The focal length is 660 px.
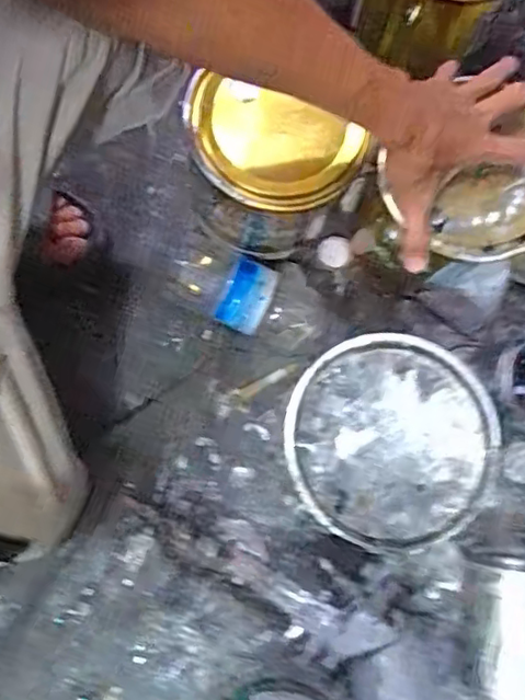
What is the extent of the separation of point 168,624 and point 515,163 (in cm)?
54.7

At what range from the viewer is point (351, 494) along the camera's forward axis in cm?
51.1

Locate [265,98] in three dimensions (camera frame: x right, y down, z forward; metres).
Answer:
(0.002, -0.213, 0.541)

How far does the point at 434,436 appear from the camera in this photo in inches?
20.57

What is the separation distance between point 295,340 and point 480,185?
0.252m

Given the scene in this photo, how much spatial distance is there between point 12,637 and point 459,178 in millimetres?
601

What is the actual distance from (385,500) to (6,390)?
0.301 metres

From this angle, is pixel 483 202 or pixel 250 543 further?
pixel 250 543

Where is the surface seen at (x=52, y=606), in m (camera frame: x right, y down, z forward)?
(-0.210, 0.252, 0.676)

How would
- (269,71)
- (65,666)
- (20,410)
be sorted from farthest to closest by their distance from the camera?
(65,666) > (20,410) > (269,71)

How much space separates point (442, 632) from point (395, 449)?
0.921 ft

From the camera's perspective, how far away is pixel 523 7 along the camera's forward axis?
771 millimetres

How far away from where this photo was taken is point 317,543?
27.79 inches

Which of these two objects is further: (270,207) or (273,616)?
(273,616)

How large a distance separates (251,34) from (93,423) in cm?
45.1

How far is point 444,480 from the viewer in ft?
1.714

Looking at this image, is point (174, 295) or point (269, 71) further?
point (174, 295)

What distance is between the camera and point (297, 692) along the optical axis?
26.40 inches

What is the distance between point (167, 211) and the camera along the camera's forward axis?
2.386ft

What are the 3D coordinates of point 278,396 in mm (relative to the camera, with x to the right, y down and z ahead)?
(17, 48, 731)

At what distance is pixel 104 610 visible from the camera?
0.685 m

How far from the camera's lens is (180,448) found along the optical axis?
0.707 m

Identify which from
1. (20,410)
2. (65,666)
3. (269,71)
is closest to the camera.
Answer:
(269,71)
